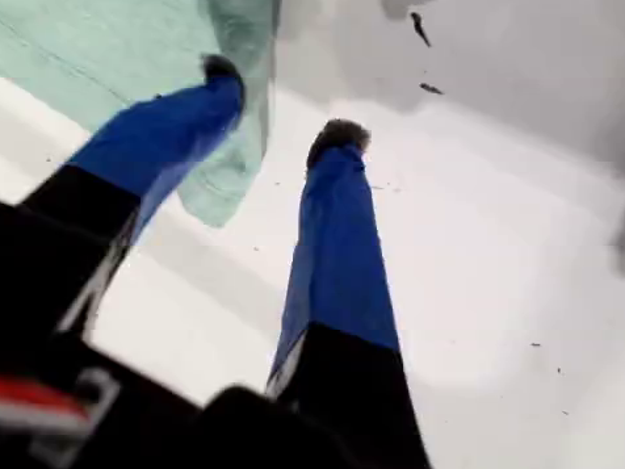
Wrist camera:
Q1. Between point <485, 403> and point <520, 42>, how far is it?
[a] 9cm
[b] 22cm
[c] 14cm
A1. c

Q2. Point <600, 75> is less than 20cm from camera, true?
[a] Yes
[b] No
A2. a

Q3. How far is point <531, 68> located from point <436, 400>?
[a] 25cm
[b] 8cm
[c] 15cm
[d] 5cm
A3. c

Q4. Which object lies further away from the lens, point <531, 68> or point <443, 369>?
[a] point <531, 68>
[b] point <443, 369>
A4. b

Q5. How far is point <436, 400> from me, looking through this camera?
[a] 25cm
[b] 13cm
A5. a

Q6. In this picture, how far from the camera is point <485, 403>?
[a] 15cm
[b] 24cm
A6. b

Q7. Can you tell me whether point <520, 42> or point <470, 409> is closer to the camera?
[a] point <470, 409>
[b] point <520, 42>
A7. b

